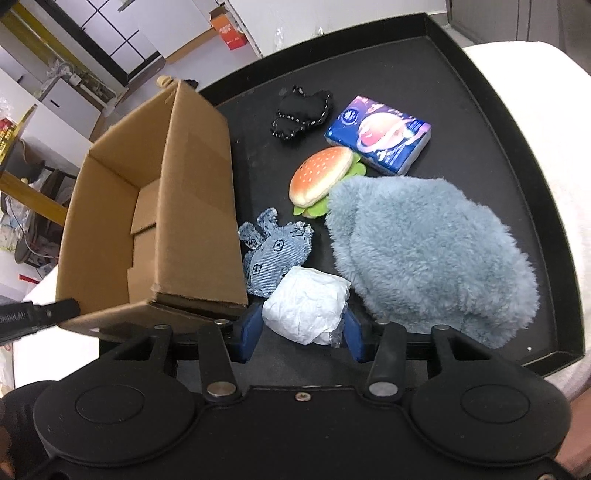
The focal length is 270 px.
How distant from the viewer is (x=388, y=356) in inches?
2.82

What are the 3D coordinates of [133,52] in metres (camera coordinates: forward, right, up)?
(1.876, -1.713, 1.930)

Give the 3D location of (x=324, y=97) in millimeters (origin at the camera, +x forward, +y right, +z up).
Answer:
(238, 21, 140)

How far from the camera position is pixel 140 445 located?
33mm

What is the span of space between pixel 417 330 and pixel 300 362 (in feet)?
0.273

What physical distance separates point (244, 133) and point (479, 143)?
235 mm

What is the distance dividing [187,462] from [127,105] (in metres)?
2.638

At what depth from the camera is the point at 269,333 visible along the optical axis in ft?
0.634

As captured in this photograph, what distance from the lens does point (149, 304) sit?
0.408 feet

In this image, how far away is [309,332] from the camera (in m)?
0.126

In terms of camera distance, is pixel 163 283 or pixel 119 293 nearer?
pixel 163 283

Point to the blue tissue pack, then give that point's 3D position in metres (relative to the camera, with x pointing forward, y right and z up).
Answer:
[378,134], at (0.194, 0.058, 0.083)

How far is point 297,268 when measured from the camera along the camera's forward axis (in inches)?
5.86

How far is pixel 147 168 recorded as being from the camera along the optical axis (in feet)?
0.884

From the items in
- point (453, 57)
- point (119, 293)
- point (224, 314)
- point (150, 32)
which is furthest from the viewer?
point (150, 32)

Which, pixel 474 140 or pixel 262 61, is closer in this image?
pixel 474 140

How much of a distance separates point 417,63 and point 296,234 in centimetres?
22.3

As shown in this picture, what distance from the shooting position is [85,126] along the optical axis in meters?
1.750
